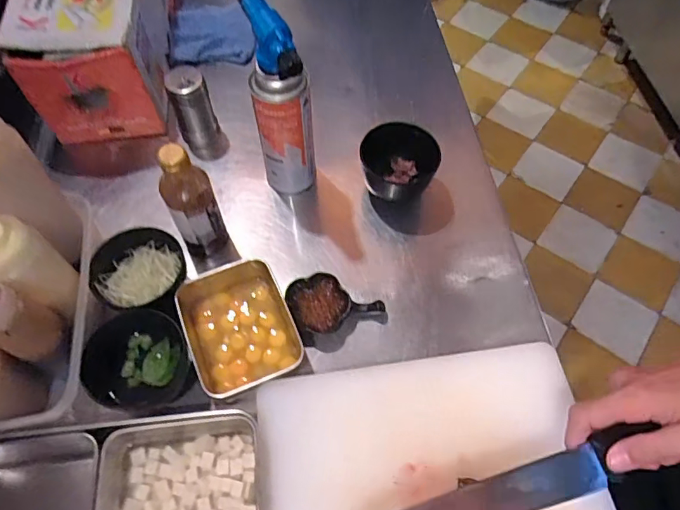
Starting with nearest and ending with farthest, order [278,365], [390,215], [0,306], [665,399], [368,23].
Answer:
[665,399] < [0,306] < [278,365] < [390,215] < [368,23]

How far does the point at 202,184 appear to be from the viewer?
21.12 inches

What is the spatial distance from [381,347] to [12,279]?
0.364 meters

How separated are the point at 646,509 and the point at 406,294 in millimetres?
315

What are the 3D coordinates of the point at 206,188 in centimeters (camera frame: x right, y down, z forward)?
(-14.6, -7.2, 54.1)

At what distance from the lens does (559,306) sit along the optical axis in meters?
1.518

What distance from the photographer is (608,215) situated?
5.512 feet

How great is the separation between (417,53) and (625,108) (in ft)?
4.377

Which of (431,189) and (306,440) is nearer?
(306,440)

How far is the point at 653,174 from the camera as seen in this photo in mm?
1731

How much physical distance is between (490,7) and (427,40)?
163.3 centimetres

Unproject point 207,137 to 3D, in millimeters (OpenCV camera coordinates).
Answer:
(-186, -165, 695)

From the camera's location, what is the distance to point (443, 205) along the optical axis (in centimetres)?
65.3

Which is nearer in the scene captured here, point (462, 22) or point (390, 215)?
point (390, 215)

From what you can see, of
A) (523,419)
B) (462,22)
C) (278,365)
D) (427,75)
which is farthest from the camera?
(462,22)

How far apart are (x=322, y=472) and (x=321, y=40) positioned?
2.540 feet

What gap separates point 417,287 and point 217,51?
502 millimetres

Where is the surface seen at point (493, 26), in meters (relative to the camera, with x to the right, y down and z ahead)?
(0.774, -1.153, 2.505)

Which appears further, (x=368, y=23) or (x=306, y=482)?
(x=368, y=23)

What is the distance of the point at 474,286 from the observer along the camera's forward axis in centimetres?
58.6

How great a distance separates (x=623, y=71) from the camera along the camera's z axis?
2.012 meters

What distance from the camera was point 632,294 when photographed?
1.537 meters

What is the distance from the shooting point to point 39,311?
46.2cm
